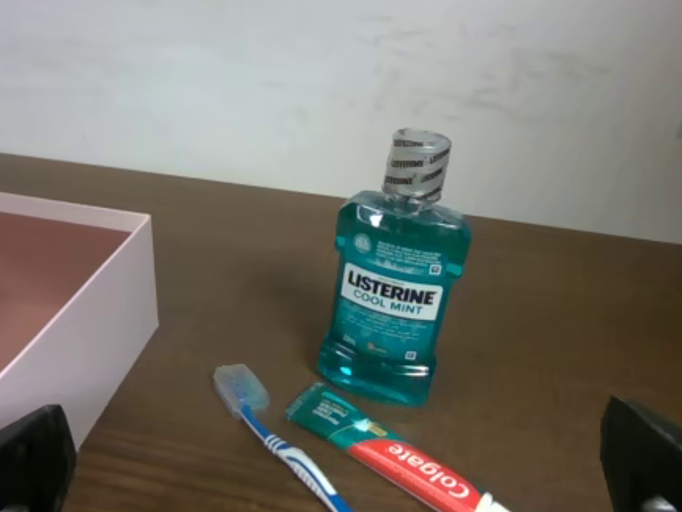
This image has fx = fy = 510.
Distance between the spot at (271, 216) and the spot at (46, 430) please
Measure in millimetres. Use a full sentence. The spot at (46, 430) lies at a distance from the spot at (271, 216) of about 485 mm.
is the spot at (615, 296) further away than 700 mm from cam no
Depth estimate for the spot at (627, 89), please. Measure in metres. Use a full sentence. The depth of the spot at (627, 89) is 0.552 m.
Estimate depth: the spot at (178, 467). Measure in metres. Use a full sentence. The distance from the camera to the spot at (178, 467) is 0.280 m.
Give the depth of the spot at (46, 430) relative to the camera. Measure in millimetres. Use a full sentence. The z-distance from the camera to the spot at (46, 430) is 85 mm.
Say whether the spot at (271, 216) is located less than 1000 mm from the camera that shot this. yes
